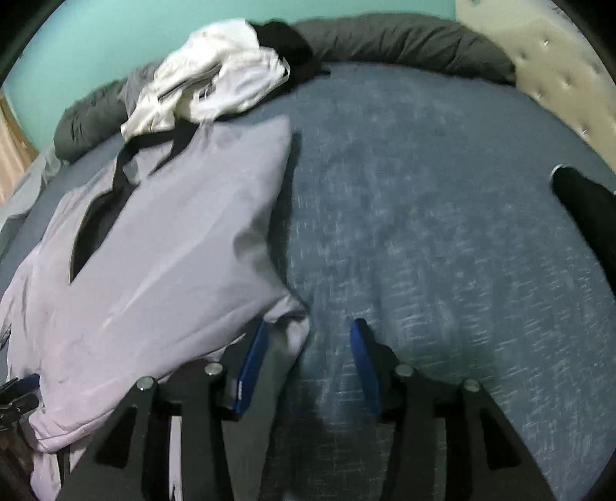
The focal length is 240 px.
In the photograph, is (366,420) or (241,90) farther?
(241,90)

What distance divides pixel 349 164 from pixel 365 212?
2.67 inches

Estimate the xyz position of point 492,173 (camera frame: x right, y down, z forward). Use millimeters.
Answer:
(204, -101, 188)

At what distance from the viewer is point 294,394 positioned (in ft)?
0.380

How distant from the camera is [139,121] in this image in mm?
320

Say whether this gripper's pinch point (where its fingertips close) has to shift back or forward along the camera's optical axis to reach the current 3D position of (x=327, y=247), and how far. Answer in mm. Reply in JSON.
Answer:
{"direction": "forward", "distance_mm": 36}

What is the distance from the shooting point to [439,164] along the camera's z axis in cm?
20.3

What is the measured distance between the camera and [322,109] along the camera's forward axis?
308 millimetres

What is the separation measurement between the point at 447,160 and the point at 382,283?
0.172 meters

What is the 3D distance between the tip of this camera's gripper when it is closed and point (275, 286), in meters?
0.032

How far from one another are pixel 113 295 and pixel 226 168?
0.507ft

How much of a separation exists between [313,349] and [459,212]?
0.159 meters

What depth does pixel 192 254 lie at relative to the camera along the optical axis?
0.145 metres

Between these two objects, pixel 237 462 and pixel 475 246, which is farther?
pixel 475 246

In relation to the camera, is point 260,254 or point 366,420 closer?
point 366,420

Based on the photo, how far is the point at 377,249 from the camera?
159 mm

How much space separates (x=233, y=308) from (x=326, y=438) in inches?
3.45

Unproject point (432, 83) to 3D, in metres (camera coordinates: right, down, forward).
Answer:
(0.282, -0.409, 0.362)

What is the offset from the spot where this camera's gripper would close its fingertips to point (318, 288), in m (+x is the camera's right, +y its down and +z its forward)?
(0.006, -0.021, 0.020)

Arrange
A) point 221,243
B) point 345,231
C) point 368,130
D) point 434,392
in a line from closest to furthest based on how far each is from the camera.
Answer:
point 434,392, point 221,243, point 345,231, point 368,130

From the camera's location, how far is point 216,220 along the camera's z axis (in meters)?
0.158

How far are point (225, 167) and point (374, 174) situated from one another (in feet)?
0.467

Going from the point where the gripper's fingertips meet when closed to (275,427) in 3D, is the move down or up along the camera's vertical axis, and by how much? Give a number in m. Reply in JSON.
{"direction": "down", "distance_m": 0.053}

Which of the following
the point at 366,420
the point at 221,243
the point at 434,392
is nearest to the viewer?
the point at 434,392

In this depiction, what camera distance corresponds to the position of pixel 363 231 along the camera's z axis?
0.553 feet

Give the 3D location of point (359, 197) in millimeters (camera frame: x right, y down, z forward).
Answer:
(42, -56, 188)

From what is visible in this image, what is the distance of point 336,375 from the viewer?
11.8 centimetres
